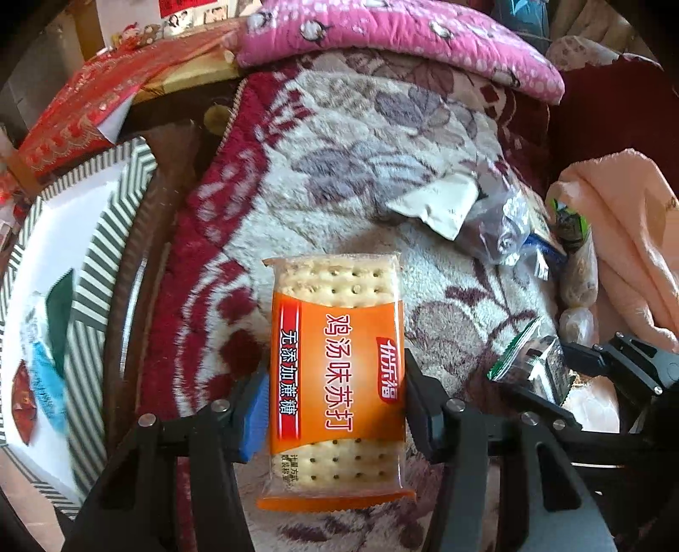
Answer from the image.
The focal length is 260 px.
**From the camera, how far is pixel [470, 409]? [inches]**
Around 2.8 in

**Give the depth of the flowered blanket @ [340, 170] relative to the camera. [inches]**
Around 8.3 in

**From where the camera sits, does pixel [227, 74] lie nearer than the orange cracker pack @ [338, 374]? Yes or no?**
No

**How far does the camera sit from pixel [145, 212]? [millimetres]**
Around 180 mm

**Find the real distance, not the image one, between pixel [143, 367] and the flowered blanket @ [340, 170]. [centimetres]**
Around 23.0 cm

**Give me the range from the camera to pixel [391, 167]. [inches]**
Around 8.8 in

